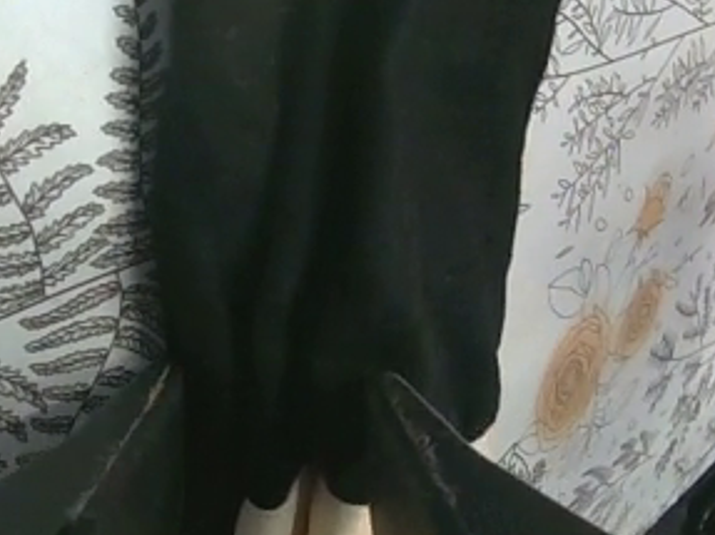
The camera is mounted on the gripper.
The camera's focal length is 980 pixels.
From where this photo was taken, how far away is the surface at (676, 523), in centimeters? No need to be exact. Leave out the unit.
44
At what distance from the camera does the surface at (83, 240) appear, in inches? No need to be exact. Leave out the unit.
5
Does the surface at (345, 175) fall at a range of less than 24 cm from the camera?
Yep.
